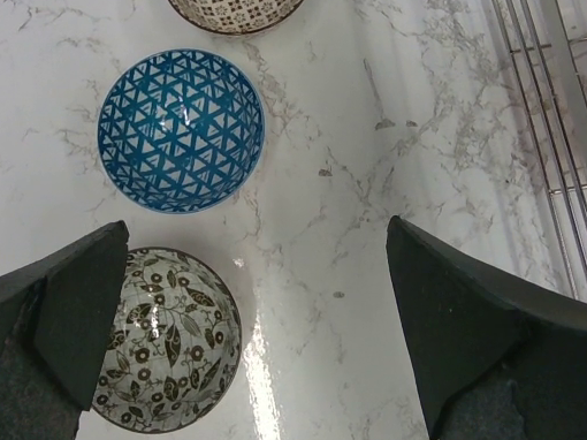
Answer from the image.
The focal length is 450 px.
Q: How much reach is still needed along the approach axis to get level with the blue patterned bowl at (181, 122)?
A: The axial distance from the jaws to the blue patterned bowl at (181, 122) is 18.1 centimeters.
Q: how much left or right till im lined up with the blue patterned bowl at (181, 122)
A: Measured sideways from the fingers, the position of the blue patterned bowl at (181, 122) is 6.2 centimeters to the left.
Q: Say how far the tool tip is from the speckled bowl at (174, 350).
A: The gap between the jaw tips and the speckled bowl at (174, 350) is about 22.7 centimeters.
Q: Would the hand remain short of the dish rack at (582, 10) following a 11 centimeters forward move along its axis? Return a boolean.
A: True
